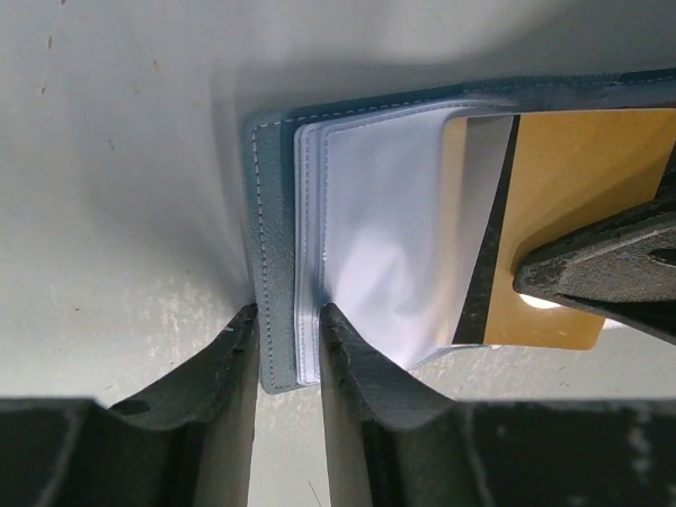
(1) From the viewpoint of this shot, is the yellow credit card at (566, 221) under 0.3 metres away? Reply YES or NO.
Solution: YES
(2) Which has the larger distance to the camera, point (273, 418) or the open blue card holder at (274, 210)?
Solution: point (273, 418)
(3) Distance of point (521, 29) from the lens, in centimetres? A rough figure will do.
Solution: 13 centimetres
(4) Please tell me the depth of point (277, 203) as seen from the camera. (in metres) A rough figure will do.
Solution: 0.13 metres
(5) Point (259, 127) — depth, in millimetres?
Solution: 116 millimetres
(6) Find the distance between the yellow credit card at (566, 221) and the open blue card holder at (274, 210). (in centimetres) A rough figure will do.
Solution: 8 centimetres
